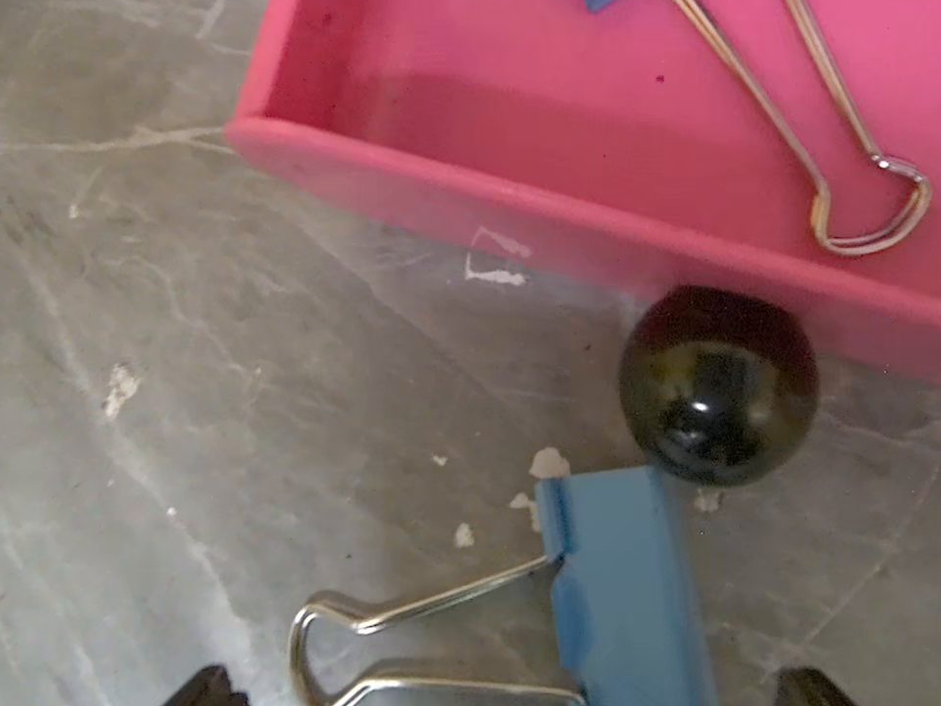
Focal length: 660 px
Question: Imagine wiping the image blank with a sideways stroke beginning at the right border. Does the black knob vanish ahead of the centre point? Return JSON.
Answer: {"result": "yes"}

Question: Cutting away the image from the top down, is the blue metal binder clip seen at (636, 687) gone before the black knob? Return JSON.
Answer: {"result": "no"}

